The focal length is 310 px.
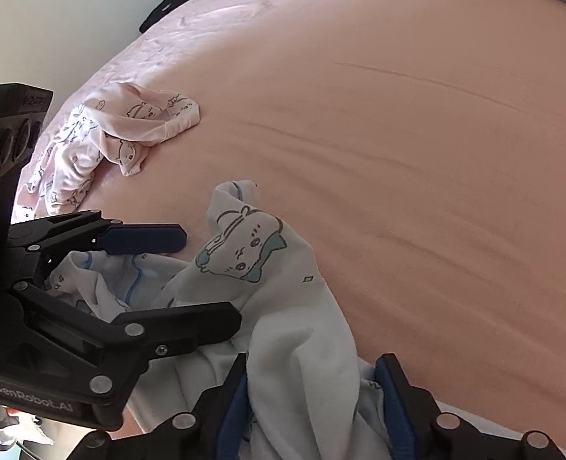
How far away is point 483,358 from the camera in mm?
111

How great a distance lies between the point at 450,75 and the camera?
0.218 meters

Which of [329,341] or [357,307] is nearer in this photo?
[329,341]

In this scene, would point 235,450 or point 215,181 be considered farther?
point 215,181

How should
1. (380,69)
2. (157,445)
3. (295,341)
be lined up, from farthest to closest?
1. (380,69)
2. (295,341)
3. (157,445)

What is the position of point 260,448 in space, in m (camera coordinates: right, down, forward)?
(-0.010, 0.073, 0.089)

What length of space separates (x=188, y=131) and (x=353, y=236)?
20.8cm

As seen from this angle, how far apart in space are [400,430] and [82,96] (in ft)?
2.920

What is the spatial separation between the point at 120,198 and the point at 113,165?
3.01 inches

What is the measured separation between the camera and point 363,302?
0.479ft

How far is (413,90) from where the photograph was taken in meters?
0.218

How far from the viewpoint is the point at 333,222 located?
0.177 m

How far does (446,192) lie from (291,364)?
5.09 inches

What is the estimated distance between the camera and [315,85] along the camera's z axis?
0.257 m

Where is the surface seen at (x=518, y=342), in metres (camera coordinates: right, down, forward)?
(0.107, 0.048, 0.108)

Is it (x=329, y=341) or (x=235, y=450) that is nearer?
(x=235, y=450)

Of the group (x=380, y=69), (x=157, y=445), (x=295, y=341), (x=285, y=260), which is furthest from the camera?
(x=380, y=69)

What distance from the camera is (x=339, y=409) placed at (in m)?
0.087

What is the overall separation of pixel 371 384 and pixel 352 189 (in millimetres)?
117

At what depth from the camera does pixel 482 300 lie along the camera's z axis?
0.125 m

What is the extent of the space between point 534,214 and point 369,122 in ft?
0.417

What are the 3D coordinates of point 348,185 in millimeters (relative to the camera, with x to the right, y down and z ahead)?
(39, -28, 187)

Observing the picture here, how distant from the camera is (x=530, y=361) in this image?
100mm
